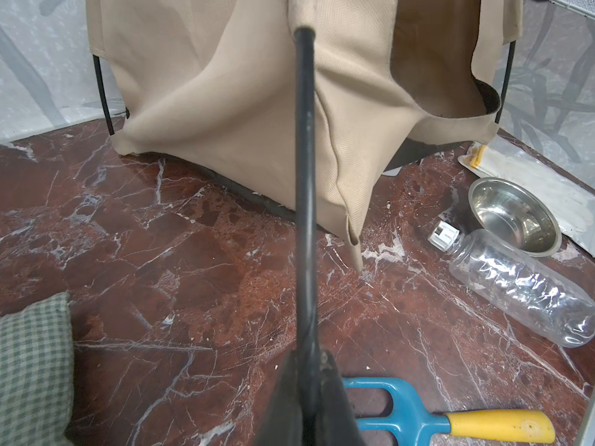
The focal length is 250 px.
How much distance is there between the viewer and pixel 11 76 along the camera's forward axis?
37.4 centimetres

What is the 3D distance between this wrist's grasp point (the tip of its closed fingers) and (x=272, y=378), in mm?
189

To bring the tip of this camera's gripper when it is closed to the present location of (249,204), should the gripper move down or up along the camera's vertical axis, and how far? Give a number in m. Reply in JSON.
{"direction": "up", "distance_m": 0.074}

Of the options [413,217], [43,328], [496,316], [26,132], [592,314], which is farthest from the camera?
[26,132]

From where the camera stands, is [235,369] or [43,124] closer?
[235,369]

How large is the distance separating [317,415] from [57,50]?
555mm

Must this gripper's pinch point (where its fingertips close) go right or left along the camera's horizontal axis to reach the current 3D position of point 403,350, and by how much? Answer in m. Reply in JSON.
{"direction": "right", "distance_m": 0.116}

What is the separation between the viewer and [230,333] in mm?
274

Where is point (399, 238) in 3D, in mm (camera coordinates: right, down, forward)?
(152, 21, 362)

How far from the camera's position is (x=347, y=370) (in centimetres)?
26.4

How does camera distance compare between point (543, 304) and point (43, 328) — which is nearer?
point (43, 328)

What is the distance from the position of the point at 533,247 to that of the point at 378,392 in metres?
0.306

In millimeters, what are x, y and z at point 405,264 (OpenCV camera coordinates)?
(150, 54, 339)

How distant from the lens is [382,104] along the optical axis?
0.467 ft

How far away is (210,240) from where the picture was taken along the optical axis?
331 mm

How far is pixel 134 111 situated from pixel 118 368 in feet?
0.906

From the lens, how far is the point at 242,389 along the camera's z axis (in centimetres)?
24.8

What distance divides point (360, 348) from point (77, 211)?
386 millimetres

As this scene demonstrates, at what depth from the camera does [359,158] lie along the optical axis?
147 millimetres

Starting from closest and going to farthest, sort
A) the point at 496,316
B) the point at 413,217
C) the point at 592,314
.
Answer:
the point at 592,314 < the point at 496,316 < the point at 413,217

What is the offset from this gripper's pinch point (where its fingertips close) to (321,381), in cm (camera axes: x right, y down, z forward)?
(0.3, -0.6, -2.0)

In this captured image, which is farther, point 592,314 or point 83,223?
point 83,223

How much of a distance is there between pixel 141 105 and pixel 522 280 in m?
0.492

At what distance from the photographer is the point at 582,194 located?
1.481ft

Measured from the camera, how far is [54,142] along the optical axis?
39.5cm

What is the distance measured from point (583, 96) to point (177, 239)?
797mm

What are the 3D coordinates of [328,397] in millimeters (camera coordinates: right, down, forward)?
(9, 45, 69)
